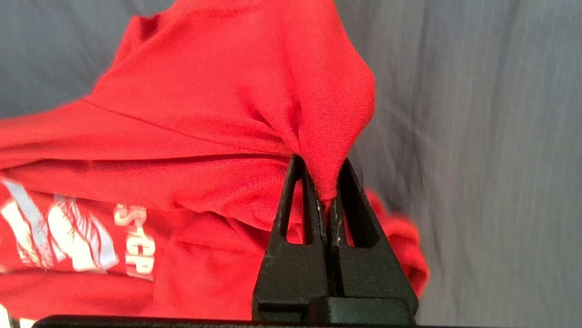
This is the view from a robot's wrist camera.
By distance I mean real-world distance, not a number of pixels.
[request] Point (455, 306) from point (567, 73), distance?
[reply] roughly 15.5 cm
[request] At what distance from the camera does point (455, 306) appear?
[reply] roughly 18.9 cm
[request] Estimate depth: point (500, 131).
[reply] roughly 17.6 cm
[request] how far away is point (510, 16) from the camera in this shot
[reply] roughly 17.3 cm
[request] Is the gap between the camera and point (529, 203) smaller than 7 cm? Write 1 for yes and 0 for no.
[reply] 0
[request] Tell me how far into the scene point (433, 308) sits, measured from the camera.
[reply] roughly 19.3 cm
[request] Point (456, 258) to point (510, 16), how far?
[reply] roughly 15.1 cm
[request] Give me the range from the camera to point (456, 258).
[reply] roughly 18.7 cm
